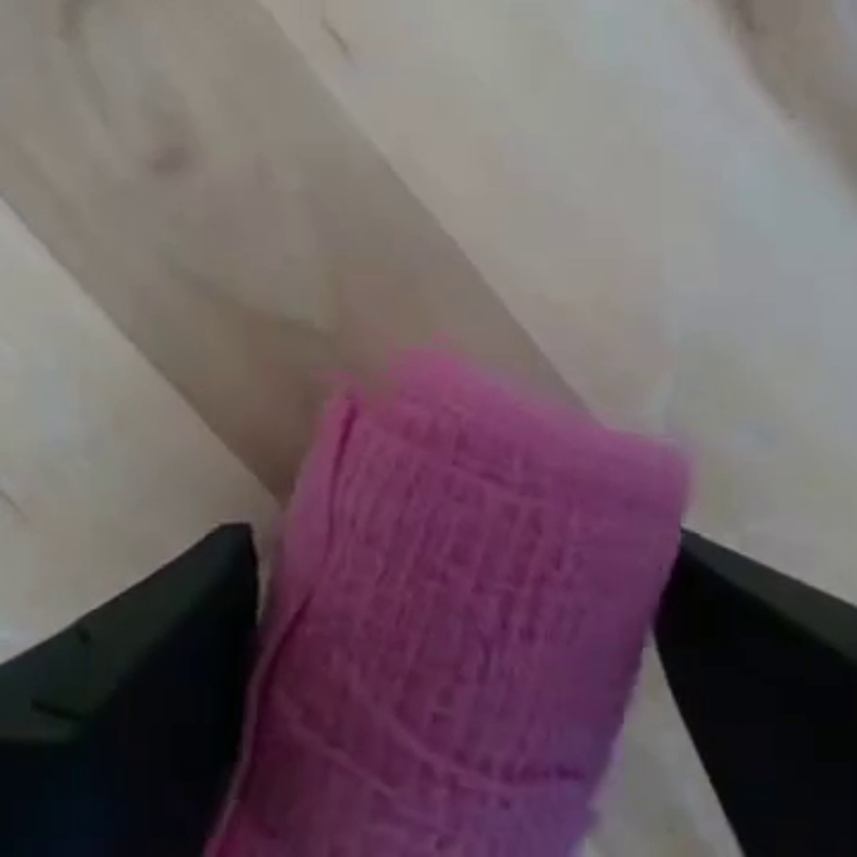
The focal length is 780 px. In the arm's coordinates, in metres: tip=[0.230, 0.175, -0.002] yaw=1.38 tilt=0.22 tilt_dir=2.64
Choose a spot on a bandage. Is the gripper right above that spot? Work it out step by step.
Bandage: at (453, 632)
Spot straight below the gripper: (468, 561)
Offset right in the image ≈ -0.005 m
Offset up in the image ≈ 0.001 m
Image right, in the arm's axes = (cos(yaw), sin(yaw)) = (cos(1.38), sin(1.38)) = (0.190, 0.982)
Image up, in the arm's axes = (-sin(yaw), cos(yaw)) = (-0.982, 0.190)
Move = offset right × image right + offset up × image up = -0.005 × (0.190, 0.982) + 0.001 × (-0.982, 0.190) = (-0.002, -0.005) m
Goal = tip + move = (0.230, 0.175) + (-0.002, -0.005) = (0.228, 0.170) m
Distance to move = √((-0.002)² + (-0.005)²) = 0.005 m
Lined up (within 0.02 m)? 0.005 < 0.02, so yes
